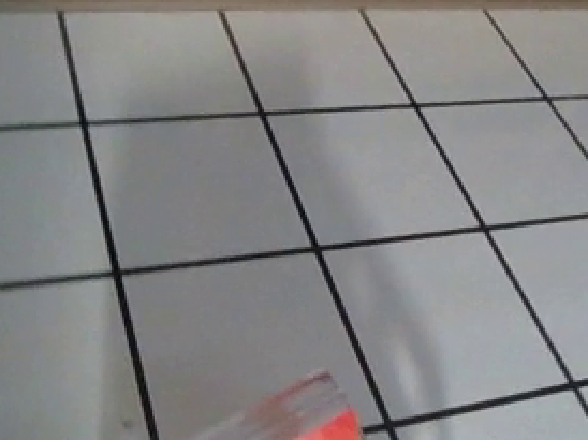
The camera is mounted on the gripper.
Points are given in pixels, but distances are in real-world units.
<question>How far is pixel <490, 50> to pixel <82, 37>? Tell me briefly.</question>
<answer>approx 10.7 in</answer>
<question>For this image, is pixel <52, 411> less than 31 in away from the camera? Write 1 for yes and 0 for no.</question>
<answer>1</answer>
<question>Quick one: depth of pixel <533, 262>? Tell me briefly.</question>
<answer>Roughly 17.8 in from the viewpoint.</answer>
